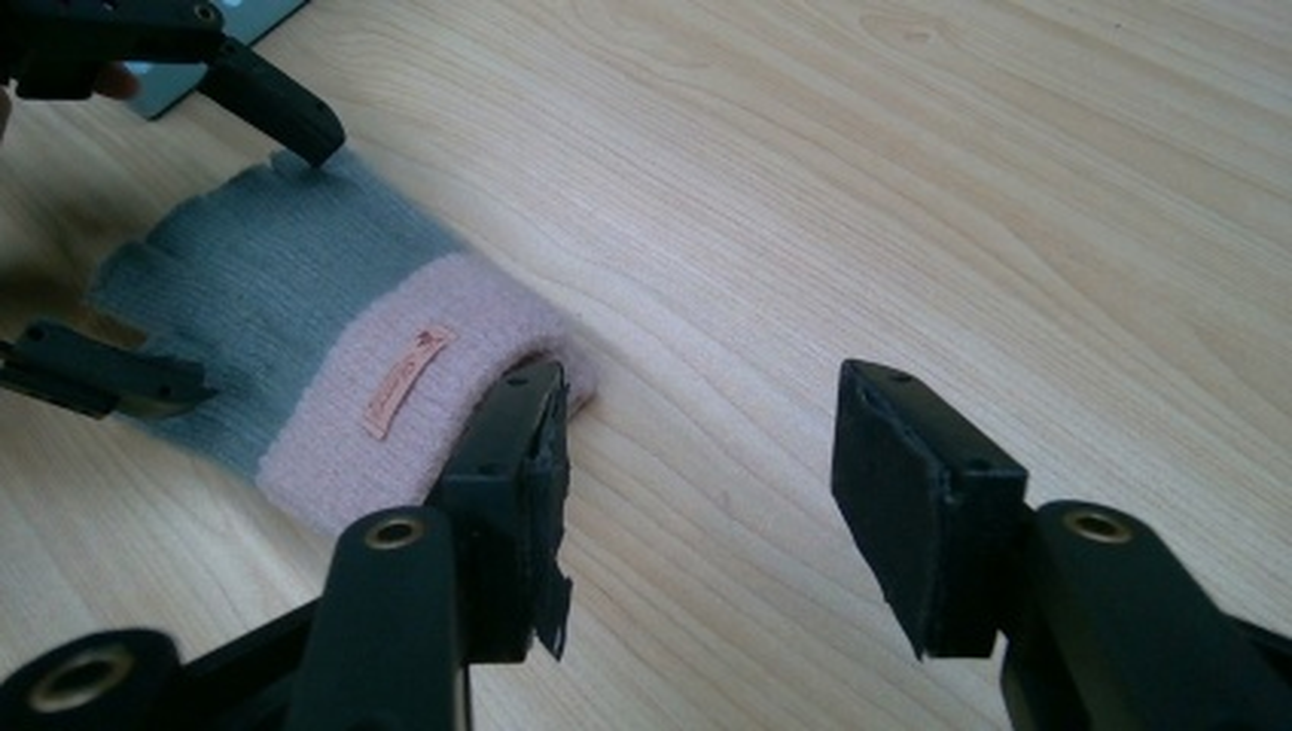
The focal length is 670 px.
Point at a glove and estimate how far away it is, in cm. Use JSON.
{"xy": [297, 281], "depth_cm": 20.6}
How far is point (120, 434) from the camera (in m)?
0.208
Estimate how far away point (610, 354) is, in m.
0.211
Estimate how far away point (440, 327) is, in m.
0.172
